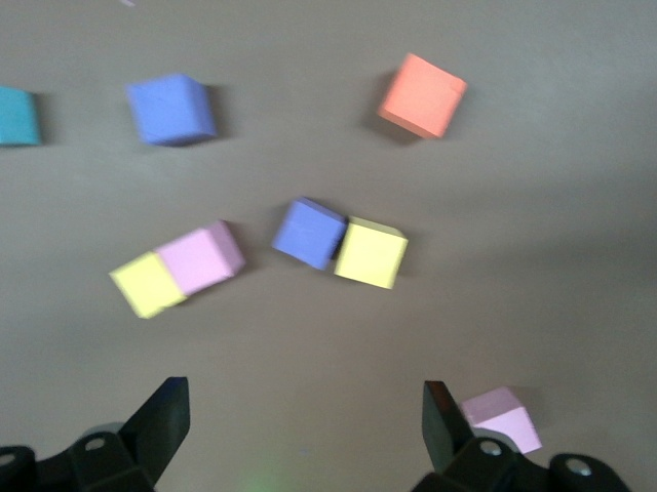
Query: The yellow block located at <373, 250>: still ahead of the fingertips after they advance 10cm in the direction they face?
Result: yes
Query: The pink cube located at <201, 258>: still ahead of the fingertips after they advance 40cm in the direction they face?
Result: no
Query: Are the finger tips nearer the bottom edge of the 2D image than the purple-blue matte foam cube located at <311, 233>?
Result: yes
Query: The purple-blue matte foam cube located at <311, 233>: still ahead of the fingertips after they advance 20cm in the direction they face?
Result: yes
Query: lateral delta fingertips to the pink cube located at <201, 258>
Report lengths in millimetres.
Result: left 135mm
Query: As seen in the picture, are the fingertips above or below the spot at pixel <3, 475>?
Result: above
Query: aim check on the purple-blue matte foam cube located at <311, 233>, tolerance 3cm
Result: no
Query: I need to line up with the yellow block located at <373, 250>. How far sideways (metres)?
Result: right 0.055m
